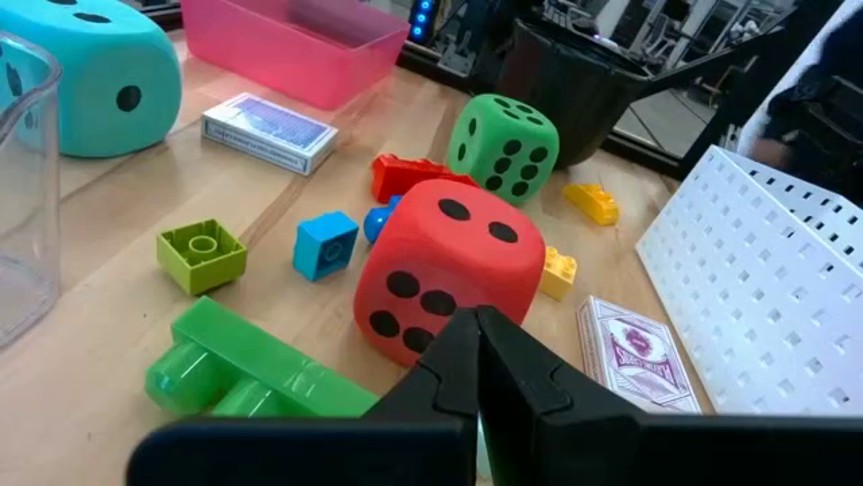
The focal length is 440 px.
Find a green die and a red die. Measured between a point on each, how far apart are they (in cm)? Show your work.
Green die: at (502, 142), depth: about 38.2 cm
Red die: at (453, 270), depth: about 19.5 cm
Offset in the image plane: about 11.4 cm
Depth offset = 38.2 - 19.5 = 18.7 cm
Distance = sqrt(offset in the image plane^2 + depth offset^2) = sqrt(11.4^2 + 18.7^2) = 21.9 cm
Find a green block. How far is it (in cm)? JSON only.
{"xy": [255, 371], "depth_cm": 17.2}
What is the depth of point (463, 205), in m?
0.232
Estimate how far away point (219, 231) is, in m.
0.240
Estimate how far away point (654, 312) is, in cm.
36.8
